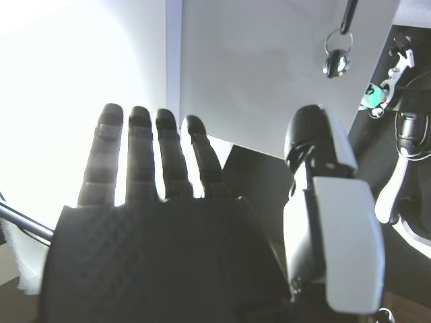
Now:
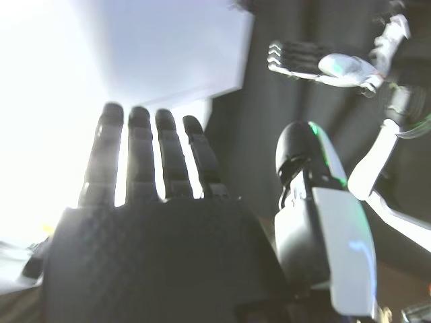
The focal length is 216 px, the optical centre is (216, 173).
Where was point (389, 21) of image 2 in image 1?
[397, 61]
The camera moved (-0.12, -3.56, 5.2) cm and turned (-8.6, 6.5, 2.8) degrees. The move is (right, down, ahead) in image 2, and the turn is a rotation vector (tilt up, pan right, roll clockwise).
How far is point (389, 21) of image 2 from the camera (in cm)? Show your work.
In image 1: (397, 61)
Lens distortion: too large to triangulate
Estimated depth ≈ 36.4 cm
